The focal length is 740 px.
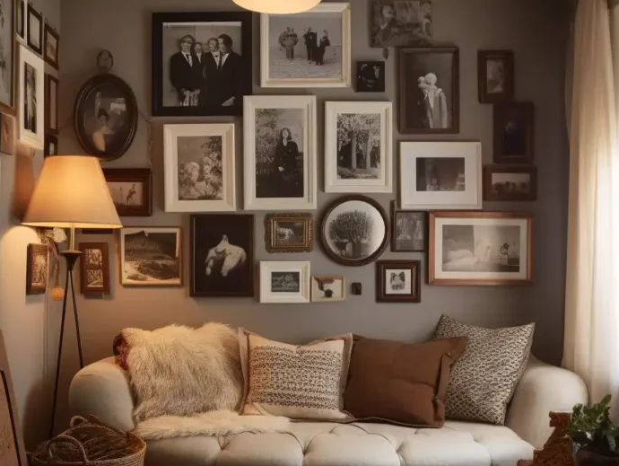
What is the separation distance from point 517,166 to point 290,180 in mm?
1233

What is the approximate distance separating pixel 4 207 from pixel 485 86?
2517 millimetres

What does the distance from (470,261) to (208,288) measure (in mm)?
1432

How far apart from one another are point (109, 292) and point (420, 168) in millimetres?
1819

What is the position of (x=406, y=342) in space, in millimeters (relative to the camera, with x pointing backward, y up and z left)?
(-3946, -588, -522)

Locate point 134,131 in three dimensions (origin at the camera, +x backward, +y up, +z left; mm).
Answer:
(-4053, 549, 954)

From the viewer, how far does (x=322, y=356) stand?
11.8 ft

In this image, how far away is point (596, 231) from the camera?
11.0 ft

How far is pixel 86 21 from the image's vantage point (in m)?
4.10

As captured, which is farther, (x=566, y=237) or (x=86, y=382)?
(x=566, y=237)

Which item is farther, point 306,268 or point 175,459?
point 306,268

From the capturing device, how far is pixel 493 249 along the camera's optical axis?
4.02 meters

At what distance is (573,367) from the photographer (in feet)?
11.6

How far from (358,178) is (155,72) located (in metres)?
1.24

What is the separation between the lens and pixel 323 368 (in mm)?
3561

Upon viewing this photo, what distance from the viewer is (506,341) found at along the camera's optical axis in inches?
142

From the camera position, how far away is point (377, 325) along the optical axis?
4020mm

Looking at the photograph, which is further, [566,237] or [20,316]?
[566,237]

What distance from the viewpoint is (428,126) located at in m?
4.05

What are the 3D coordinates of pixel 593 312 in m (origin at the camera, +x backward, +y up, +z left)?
(-3.36, -0.36, -1.29)

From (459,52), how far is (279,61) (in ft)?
3.22
